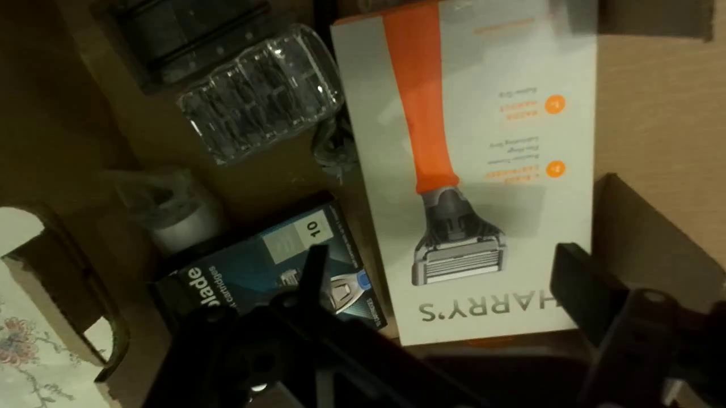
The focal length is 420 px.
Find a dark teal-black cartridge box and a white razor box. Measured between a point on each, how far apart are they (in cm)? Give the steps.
Dark teal-black cartridge box: at (283, 244), depth ≈ 23.5 cm
White razor box: at (482, 130), depth ≈ 19.9 cm
Gap across the image ≈ 11.8 cm
Depth gap = 23.5 - 19.9 = 3.6 cm
Total distance = √(gap across the image² + depth gap²) = √(11.8² + 3.6²) = 12.3 cm
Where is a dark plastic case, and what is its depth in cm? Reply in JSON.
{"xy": [193, 39], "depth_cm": 20.7}
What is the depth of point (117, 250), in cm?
21.6
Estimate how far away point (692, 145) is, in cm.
21.9
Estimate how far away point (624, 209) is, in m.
0.220
